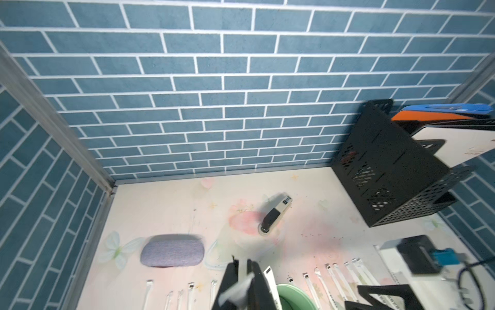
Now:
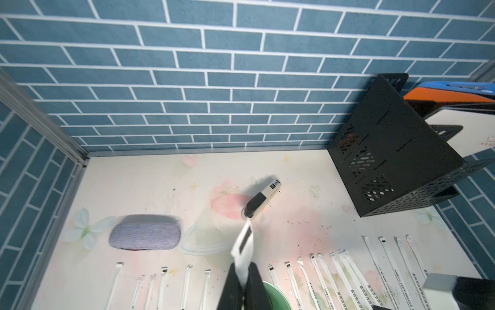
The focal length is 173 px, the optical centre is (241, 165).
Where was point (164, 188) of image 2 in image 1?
[186, 209]
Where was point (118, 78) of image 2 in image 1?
[151, 116]
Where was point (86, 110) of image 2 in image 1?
[120, 144]
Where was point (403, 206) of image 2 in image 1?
[407, 214]
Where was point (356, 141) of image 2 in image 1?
[356, 157]
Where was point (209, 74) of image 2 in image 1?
[226, 108]
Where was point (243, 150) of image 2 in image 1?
[254, 171]
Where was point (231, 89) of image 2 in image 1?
[244, 119]
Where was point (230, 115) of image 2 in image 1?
[242, 141]
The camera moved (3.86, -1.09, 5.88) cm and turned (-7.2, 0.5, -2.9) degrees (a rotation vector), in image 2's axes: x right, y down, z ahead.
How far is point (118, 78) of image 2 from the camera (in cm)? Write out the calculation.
In image 1: (151, 116)
Lens distortion: small, but non-square pixels can throw off triangulation
Estimated depth ~ 40.2 cm
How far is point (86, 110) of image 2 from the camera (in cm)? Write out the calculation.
In image 1: (120, 144)
Lens distortion: small
Corrected for the turn = (120, 144) rotated by (7.2, -0.5, 2.9) degrees = (116, 115)
Shift in x = 116 - 86 = 30 px
Pixels from centre = 116 - 241 = -125 px
Depth = (focal length * move right - pixels from centre * move ahead) / shift = (173 * 3.86 - (-125) * 5.88) / 30 = (667.78 - (-735)) / 30 = 1402.78 / 30 = 46.8 cm
